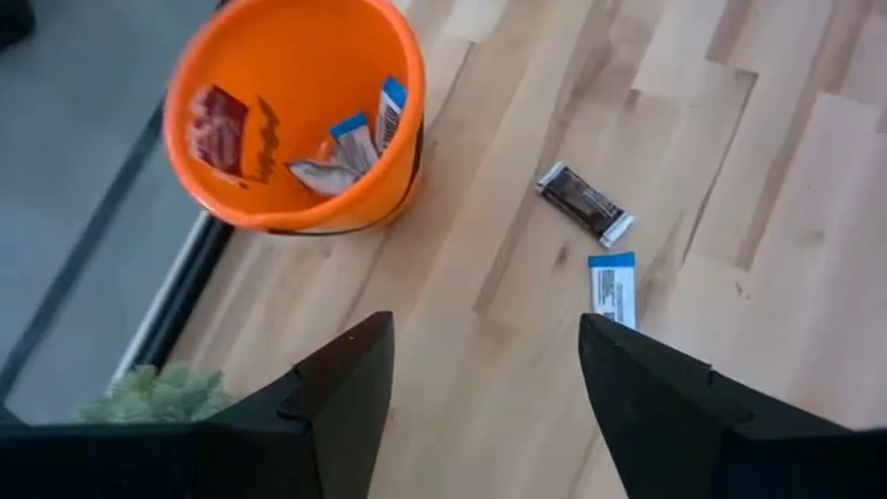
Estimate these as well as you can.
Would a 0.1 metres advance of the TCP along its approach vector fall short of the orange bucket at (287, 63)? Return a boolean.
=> True
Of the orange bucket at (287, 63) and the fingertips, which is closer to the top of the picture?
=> The orange bucket at (287, 63)
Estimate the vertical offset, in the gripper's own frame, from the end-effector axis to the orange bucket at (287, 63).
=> Up 0.076 metres
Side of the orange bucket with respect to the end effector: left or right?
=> Left
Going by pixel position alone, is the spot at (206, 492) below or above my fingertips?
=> Below
